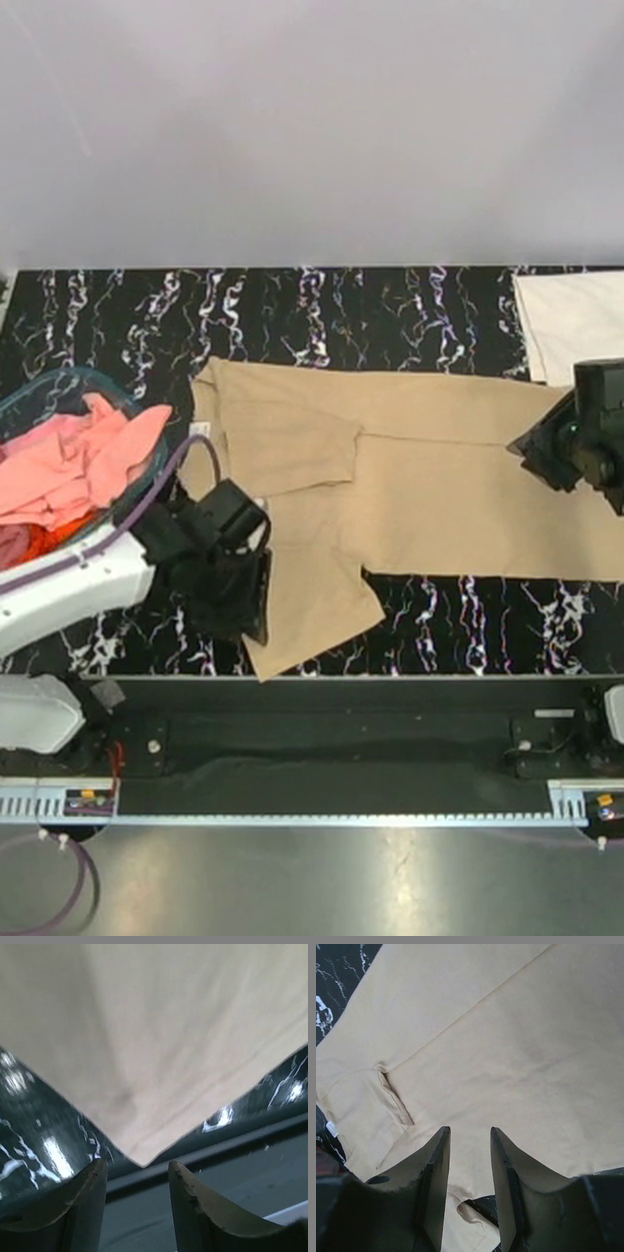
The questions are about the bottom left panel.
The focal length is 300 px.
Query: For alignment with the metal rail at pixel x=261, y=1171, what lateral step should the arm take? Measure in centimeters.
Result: About 11 cm to the right.
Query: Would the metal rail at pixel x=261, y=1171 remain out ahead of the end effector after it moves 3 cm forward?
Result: Yes
